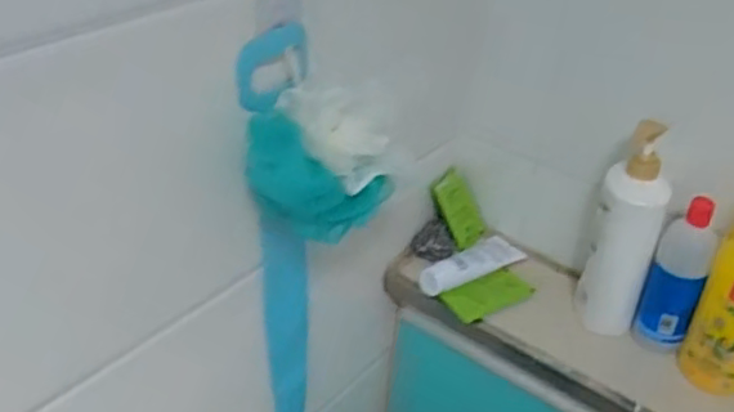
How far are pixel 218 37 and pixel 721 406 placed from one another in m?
0.715

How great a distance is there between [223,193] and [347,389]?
455 mm

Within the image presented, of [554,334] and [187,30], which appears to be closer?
[187,30]

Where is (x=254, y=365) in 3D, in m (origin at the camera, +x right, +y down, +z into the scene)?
(-0.124, 0.174, 0.824)

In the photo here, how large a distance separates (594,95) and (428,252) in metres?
0.332

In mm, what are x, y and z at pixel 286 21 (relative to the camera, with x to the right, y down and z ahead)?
(-71, -162, 658)

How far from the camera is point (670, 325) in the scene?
85.9 centimetres

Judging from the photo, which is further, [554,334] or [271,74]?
[554,334]

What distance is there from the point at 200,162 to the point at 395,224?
0.386 metres

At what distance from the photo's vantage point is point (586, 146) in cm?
109.0

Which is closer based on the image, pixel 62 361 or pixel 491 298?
pixel 62 361

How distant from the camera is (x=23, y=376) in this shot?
1.955ft

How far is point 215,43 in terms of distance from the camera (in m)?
0.617

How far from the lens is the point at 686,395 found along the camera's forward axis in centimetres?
92.0

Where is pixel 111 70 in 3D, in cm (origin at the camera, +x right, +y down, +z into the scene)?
(-19.1, -10.1, 56.1)

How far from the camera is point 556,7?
1.065 m

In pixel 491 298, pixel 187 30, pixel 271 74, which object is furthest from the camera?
pixel 491 298

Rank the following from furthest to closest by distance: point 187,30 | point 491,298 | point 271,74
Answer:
1. point 491,298
2. point 271,74
3. point 187,30

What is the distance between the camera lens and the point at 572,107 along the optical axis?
1091 mm

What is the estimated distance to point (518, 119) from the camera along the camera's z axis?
112.7cm

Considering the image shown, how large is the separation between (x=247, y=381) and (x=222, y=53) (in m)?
0.379

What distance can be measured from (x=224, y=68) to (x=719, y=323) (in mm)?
579

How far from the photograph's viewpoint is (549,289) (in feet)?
3.289
